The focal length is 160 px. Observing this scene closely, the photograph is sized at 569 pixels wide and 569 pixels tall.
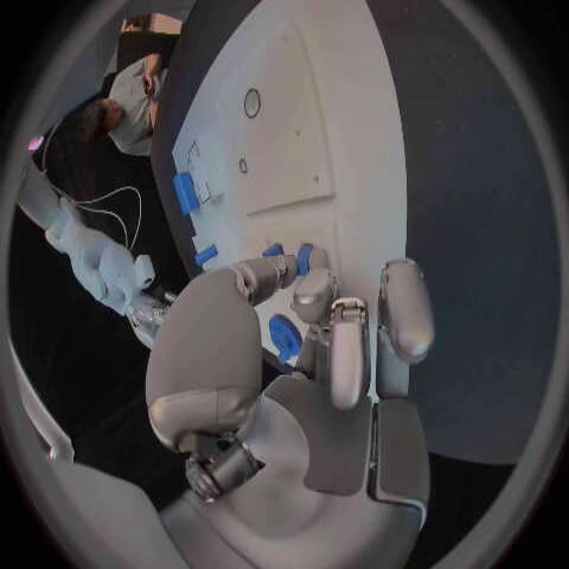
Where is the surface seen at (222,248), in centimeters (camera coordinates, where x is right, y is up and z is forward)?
(-10.7, 4.9, 25.3)

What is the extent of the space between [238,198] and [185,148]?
0.510 ft

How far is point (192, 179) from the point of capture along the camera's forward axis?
0.222 metres

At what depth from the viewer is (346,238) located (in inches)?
4.72

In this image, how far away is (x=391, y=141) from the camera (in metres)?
0.070

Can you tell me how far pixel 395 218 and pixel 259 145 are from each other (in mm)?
119

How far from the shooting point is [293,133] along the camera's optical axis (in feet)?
0.327

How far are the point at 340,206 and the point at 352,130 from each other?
0.045 meters

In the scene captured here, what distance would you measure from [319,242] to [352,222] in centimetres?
3.2

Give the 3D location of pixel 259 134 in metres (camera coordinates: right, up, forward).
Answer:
(-0.024, 0.104, 0.116)

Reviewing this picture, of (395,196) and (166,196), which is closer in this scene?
(395,196)

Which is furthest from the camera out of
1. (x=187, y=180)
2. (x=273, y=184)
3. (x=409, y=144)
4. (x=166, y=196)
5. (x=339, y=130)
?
(x=166, y=196)

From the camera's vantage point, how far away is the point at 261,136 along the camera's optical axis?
4.56 inches

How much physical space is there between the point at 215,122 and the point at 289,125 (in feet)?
0.359

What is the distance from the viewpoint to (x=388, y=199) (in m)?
0.088

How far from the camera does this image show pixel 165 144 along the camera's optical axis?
25.8 centimetres

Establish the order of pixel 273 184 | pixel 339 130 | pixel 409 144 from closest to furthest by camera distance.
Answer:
pixel 409 144, pixel 339 130, pixel 273 184

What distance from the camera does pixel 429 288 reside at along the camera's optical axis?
0.292 feet

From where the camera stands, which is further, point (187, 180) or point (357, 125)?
point (187, 180)

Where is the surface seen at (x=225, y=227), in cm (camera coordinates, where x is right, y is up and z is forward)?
(-8.9, 6.8, 22.0)

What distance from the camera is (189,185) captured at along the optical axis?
0.734 feet

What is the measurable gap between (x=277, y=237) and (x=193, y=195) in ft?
0.609
